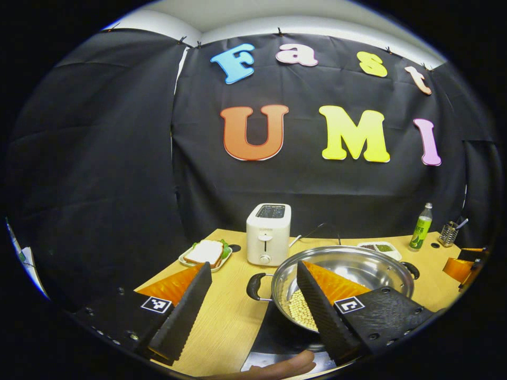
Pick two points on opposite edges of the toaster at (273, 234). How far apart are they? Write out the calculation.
Actual size ≈ 11.1 cm
Endpoints: (246, 233), (289, 236)
Apparent size = sqrt((289 - 246)^2 + (236 - 233)^2) = 43 px
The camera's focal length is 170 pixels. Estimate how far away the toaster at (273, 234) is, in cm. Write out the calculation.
Distance = focal length * actual size / apparent size = 170 * 11.1 / 43 = 43.9 cm
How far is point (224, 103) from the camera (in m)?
0.694
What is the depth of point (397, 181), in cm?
60.3
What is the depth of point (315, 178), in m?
0.697
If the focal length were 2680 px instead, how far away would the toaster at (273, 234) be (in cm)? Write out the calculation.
Distance = focal length * actual size / apparent size = 2680 * 11.1 / 43 = 691.8 cm
